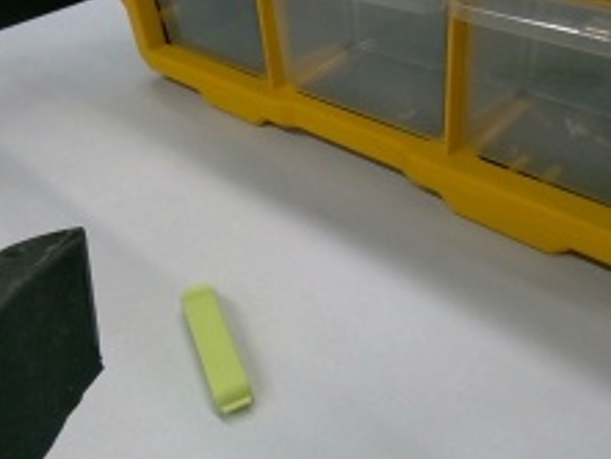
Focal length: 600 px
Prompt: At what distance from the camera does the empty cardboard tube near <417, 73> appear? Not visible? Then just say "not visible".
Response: not visible

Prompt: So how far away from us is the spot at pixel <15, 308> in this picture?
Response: 3 inches

